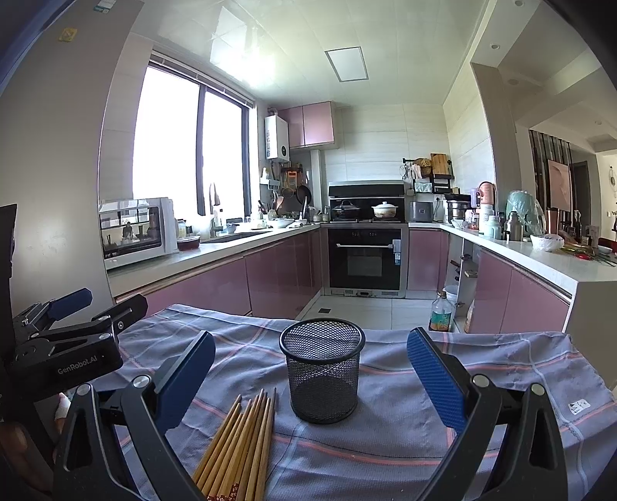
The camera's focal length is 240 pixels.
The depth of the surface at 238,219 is 2.346 m.
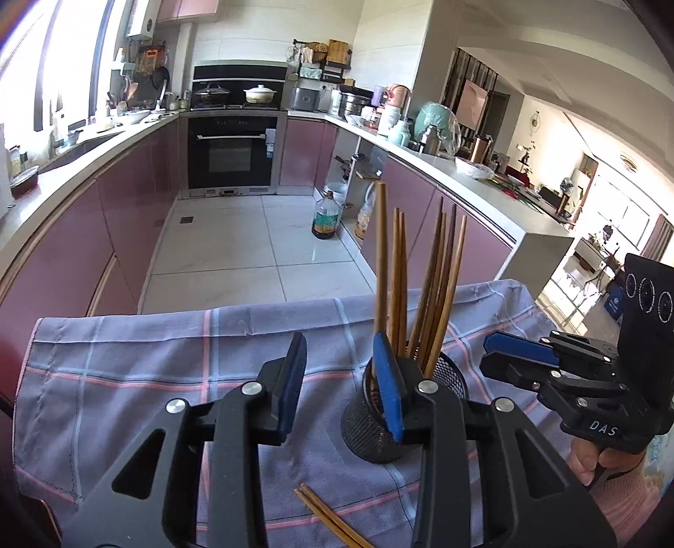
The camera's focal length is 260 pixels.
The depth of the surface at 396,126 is 1.340 m.
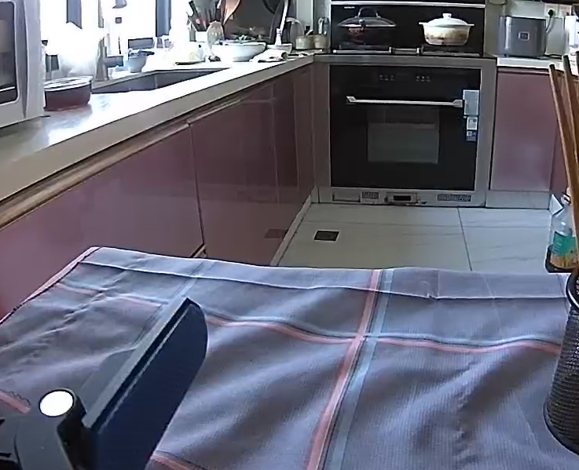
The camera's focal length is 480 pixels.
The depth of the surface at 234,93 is 1.388 m.
